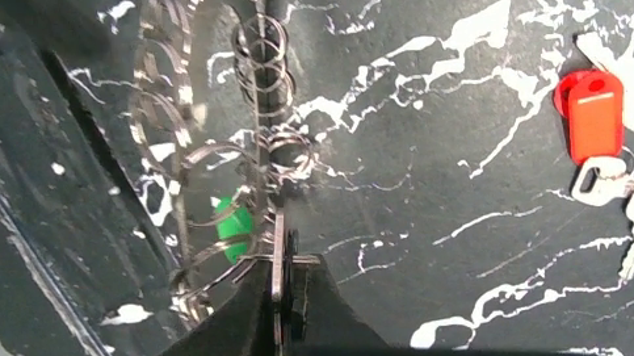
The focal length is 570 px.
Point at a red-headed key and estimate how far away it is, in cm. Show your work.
Position in the image: (592, 99)
Opposite edges: (567, 120), (621, 108)
Apparent size = √((621 - 567)² + (120 - 108)²) = 55 px
Physical size ≈ 2.2 cm
Distance from the camera = focal length × physical size / apparent size = 570 × 2.2 / 55 = 22.8 cm
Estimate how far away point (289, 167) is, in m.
0.27
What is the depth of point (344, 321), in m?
0.09
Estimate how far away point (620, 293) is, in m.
0.29
